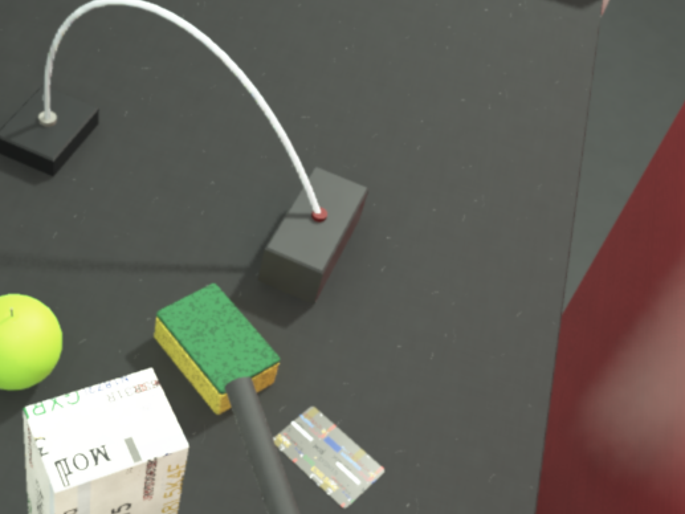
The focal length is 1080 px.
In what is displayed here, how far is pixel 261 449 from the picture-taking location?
790mm

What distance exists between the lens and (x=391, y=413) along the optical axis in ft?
3.188

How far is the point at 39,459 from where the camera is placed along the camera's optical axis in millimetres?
706

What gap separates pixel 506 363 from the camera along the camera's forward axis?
1.034 metres

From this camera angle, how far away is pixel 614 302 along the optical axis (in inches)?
64.44

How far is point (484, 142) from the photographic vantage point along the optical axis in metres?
1.233

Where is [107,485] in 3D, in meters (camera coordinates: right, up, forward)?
(-0.155, -0.152, 0.708)

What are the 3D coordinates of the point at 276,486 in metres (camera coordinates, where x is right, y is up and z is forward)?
(-0.048, -0.166, 0.779)

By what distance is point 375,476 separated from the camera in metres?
0.927

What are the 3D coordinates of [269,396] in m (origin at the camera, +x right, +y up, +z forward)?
(-0.065, -0.124, 0.957)

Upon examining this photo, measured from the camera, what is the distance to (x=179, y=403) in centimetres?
93.4

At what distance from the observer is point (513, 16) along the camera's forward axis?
140.2 cm
